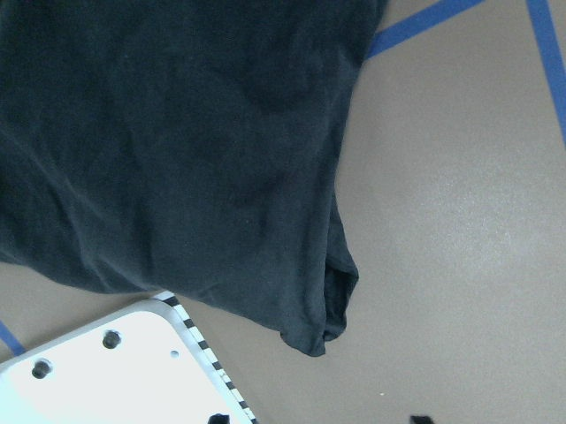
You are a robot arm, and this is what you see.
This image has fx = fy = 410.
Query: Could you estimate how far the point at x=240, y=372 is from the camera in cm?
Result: 30.0 cm
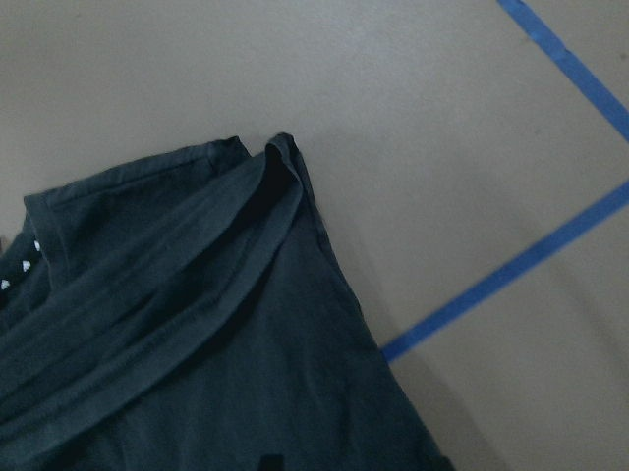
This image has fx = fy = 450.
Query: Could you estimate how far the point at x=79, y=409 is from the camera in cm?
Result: 29.7 cm
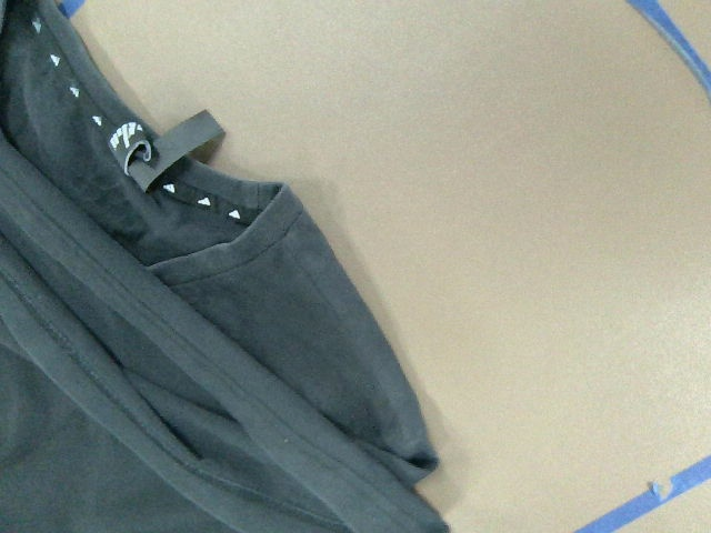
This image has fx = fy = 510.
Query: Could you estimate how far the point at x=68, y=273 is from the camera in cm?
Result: 29.0 cm
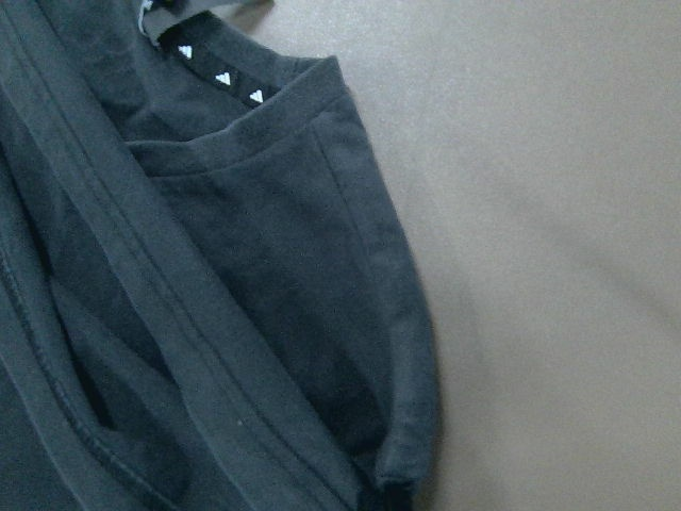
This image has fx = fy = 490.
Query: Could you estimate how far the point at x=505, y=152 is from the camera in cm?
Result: 17.1 cm
